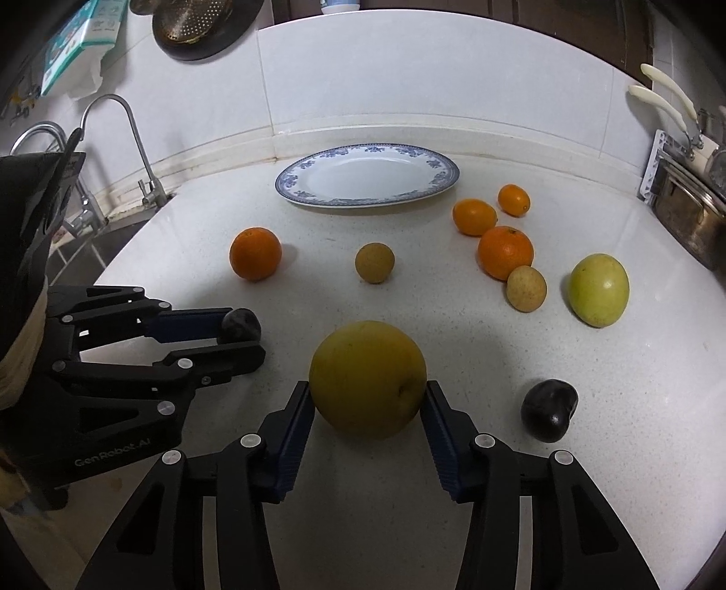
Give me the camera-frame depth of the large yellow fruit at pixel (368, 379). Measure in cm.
9.1 centimetres

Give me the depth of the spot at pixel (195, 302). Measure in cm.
18.9 centimetres

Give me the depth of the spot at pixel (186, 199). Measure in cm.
35.1 centimetres

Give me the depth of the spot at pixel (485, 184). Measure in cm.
29.4 centimetres

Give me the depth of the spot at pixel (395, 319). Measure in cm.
16.5 centimetres

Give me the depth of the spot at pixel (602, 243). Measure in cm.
21.5 centimetres

